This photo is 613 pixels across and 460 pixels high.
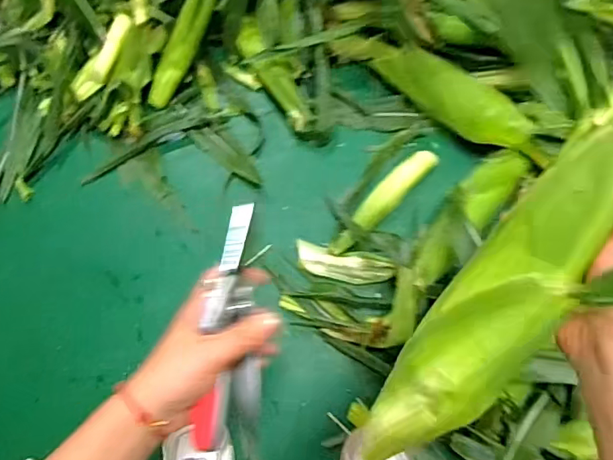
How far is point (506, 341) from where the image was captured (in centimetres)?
30.0

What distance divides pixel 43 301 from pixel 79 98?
30.4cm

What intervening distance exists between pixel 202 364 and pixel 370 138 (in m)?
0.519

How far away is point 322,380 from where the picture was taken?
70.1 centimetres

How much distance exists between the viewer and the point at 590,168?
0.980 feet

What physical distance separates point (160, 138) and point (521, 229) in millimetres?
598

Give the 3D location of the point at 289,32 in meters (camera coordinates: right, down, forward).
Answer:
(-0.030, -0.274, 0.775)

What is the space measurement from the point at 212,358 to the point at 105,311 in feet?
1.389

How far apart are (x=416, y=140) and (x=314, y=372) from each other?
36.6 centimetres

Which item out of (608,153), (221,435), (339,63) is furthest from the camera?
(339,63)

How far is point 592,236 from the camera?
11.72 inches

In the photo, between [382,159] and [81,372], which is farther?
[382,159]

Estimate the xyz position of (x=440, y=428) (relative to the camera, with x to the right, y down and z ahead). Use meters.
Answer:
(0.086, 0.131, 0.335)

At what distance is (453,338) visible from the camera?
1.043 feet

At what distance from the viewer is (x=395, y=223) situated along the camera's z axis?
765 mm

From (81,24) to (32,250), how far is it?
331 mm

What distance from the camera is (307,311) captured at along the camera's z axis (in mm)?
705

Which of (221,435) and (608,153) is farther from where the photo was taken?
(221,435)

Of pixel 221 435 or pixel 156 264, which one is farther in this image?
pixel 156 264

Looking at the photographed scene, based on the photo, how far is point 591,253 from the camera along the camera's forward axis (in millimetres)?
297

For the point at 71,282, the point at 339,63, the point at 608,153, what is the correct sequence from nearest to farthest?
the point at 608,153 < the point at 71,282 < the point at 339,63

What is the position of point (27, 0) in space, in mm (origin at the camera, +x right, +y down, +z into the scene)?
(-377, -305, 695)

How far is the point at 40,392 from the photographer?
2.230 feet
